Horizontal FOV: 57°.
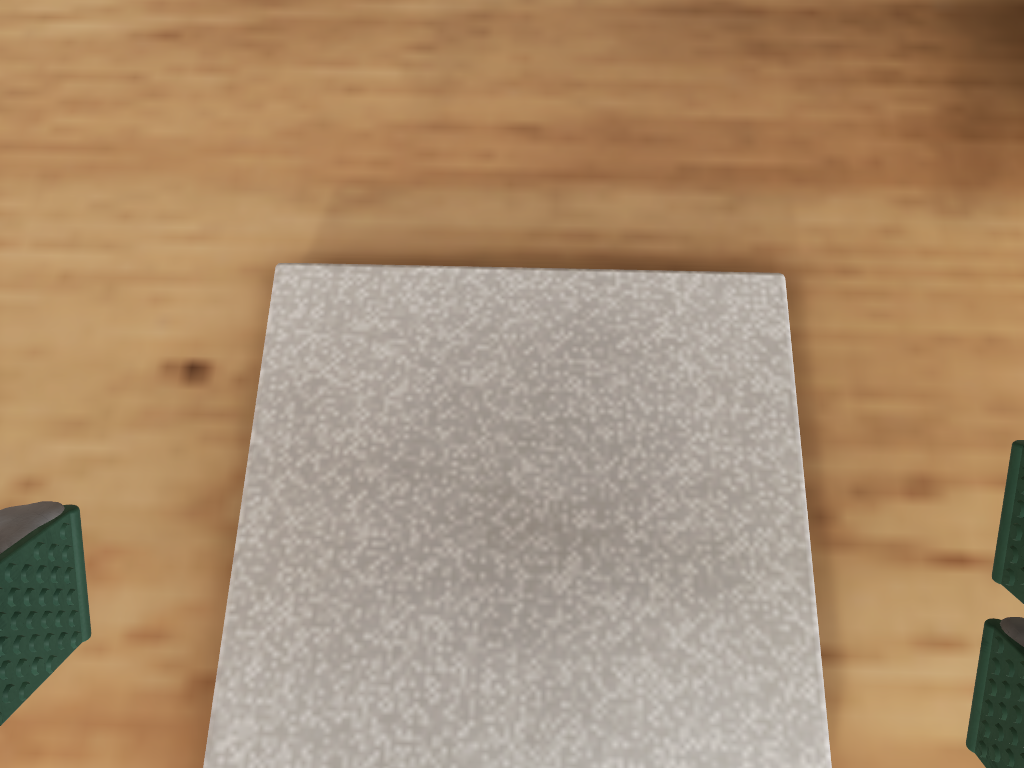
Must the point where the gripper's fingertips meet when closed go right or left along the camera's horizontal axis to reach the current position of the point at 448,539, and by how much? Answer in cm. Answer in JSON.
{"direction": "left", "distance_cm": 2.0}

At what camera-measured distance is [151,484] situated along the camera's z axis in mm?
269

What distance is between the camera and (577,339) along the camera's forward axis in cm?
26.6

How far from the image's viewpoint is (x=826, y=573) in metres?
0.258

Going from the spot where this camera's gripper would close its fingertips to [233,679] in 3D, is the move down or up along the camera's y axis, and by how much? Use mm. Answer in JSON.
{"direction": "down", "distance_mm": 36}

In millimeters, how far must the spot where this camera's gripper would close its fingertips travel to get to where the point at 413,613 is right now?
74

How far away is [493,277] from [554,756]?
0.429ft

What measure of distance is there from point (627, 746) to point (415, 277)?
0.139 metres

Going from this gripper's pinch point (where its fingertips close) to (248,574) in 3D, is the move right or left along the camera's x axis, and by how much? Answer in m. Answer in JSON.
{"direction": "left", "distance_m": 0.071}

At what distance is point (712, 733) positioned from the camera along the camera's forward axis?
22.5 cm

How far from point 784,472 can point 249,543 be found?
0.466 ft

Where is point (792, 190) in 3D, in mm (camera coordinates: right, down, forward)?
(91, -63, 306)

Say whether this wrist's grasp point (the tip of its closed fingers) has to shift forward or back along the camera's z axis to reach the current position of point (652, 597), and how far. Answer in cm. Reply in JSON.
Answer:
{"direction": "forward", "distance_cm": 6.6}

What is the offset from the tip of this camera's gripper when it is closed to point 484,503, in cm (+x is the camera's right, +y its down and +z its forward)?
(-1.1, -0.5, 7.6)

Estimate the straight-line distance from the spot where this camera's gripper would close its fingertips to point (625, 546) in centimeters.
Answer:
7.6

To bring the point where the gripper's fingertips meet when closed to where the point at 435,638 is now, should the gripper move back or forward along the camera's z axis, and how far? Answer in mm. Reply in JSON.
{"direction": "forward", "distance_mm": 63}

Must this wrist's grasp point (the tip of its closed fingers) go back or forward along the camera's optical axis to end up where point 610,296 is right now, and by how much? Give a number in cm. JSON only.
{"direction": "forward", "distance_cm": 9.9}

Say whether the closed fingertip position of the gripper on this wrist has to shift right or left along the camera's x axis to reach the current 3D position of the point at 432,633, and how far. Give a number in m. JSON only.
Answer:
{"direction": "left", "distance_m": 0.024}

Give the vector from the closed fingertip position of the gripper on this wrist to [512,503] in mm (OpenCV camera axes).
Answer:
(-4, -5, 76)

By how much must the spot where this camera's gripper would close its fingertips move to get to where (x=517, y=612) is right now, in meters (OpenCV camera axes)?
(-0.002, 0.021, 0.065)
